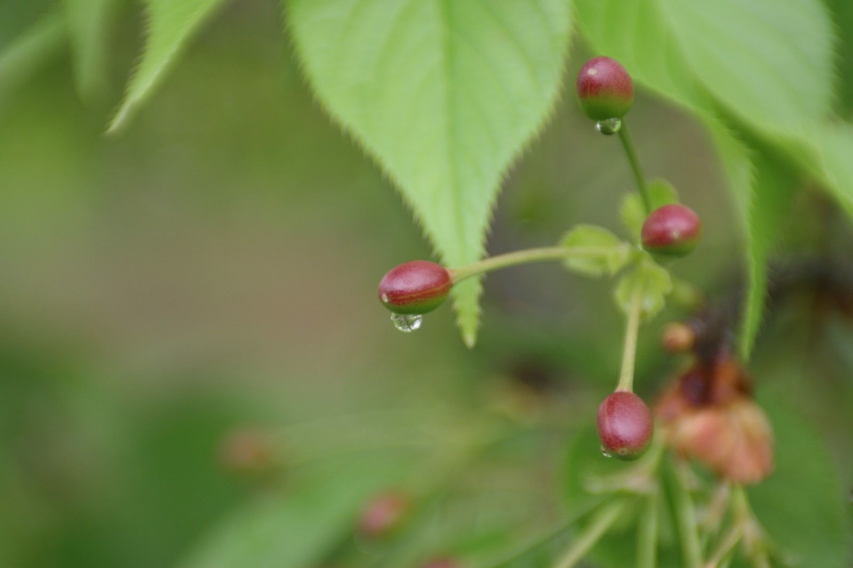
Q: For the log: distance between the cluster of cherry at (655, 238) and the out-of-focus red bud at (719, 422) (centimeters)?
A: 5.0
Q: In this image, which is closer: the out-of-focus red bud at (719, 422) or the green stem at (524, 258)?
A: green stem
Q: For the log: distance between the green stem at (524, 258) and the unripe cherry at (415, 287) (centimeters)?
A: 2.0
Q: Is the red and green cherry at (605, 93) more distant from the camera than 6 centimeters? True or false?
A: True
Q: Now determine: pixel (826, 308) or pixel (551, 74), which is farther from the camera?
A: pixel (826, 308)
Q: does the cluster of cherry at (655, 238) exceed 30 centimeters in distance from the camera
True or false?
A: False
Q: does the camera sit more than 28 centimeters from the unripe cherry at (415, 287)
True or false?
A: False
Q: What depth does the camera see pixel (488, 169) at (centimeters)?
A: 16.7
